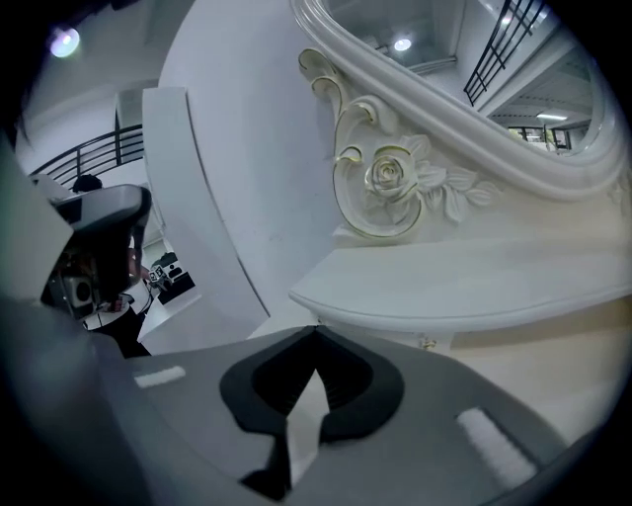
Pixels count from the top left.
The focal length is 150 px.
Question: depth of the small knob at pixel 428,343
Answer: 0.110 meters

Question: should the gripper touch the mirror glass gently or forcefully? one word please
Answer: gently

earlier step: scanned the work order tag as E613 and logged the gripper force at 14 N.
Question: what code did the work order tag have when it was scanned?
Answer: the work order tag was scanned as E613.

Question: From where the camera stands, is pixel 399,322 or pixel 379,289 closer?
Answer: Pixel 399,322

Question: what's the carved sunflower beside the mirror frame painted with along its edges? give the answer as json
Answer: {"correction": "the carved flower looks like a rose, not a sunflower", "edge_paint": "gold"}

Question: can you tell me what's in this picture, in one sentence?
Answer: a gripper is in front of a white piece of furniture with an ornate framed mirror and a carved rose, with a railing and some equipment in the background.

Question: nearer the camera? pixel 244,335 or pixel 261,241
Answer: Pixel 261,241

